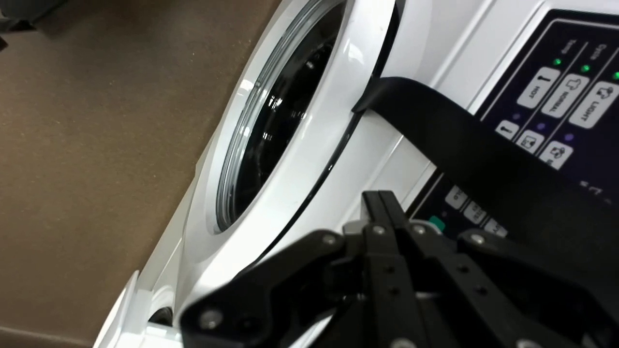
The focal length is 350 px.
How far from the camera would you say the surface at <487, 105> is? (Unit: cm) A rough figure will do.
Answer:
22
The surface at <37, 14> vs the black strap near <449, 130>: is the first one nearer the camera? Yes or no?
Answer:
no
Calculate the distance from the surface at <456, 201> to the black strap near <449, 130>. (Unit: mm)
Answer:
43
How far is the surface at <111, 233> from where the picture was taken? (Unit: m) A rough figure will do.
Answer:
1.11
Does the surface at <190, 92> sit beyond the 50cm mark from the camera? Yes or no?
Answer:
yes
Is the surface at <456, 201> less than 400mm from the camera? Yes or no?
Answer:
yes
